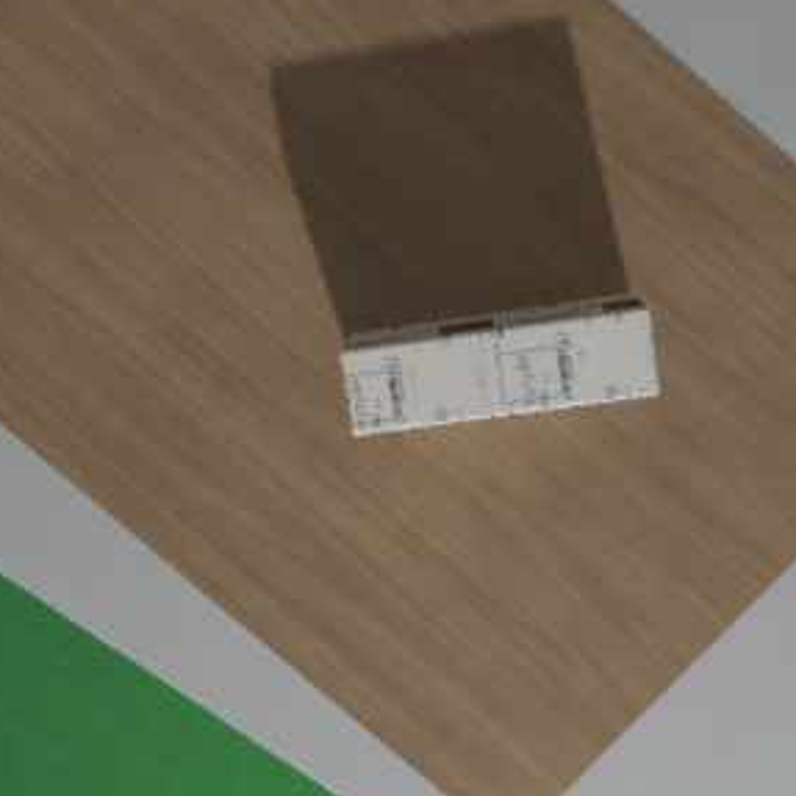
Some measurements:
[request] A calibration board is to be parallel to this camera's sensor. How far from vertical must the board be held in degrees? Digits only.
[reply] 77
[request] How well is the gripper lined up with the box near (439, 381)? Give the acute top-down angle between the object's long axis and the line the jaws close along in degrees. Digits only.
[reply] 9
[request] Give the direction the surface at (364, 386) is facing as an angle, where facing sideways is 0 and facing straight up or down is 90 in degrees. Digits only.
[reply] 90
